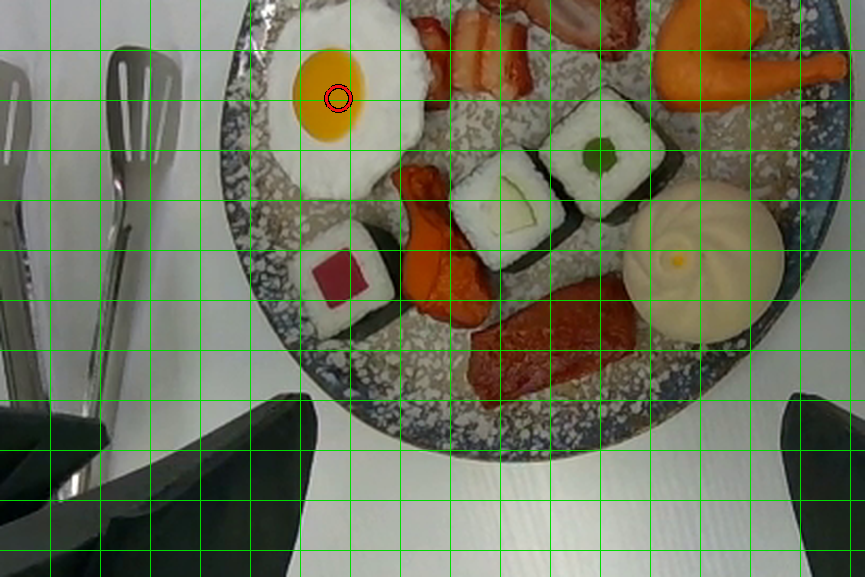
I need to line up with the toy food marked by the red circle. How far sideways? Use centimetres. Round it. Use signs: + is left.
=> +9
